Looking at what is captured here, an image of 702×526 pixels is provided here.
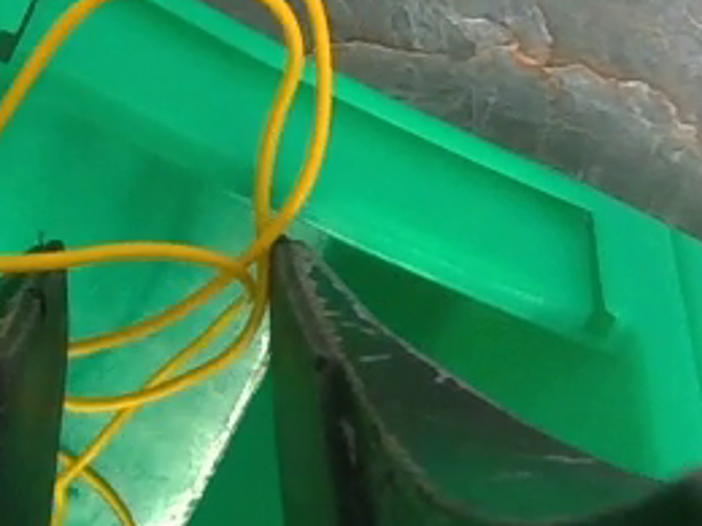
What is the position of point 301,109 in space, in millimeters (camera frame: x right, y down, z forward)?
(-7, -21, 146)

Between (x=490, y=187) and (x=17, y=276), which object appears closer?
(x=17, y=276)

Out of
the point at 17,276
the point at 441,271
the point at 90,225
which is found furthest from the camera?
the point at 90,225

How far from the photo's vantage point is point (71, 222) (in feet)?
0.578

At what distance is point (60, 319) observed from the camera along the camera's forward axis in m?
0.129

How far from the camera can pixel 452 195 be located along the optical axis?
155mm

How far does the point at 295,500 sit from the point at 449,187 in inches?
2.18

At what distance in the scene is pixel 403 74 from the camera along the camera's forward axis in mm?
189

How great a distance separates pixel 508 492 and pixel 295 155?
79 mm

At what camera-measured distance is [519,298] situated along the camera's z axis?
15.6 cm

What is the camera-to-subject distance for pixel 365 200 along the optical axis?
0.148 meters

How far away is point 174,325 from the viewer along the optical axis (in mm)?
186

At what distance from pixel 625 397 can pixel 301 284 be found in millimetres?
53

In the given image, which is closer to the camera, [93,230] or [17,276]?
[17,276]

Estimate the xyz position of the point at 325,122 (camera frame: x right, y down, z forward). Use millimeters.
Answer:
(-4, -19, 145)

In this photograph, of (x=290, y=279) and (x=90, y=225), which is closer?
(x=290, y=279)

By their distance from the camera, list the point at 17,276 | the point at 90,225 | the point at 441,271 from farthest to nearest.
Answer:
the point at 90,225 > the point at 441,271 > the point at 17,276

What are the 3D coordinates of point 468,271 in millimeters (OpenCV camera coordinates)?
(16, 1, 153)

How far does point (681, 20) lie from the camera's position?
0.661 ft

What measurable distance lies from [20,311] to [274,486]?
0.098m

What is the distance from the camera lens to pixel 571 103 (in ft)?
0.657

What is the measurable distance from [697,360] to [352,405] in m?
0.084

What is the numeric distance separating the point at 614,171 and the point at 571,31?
0.093 ft
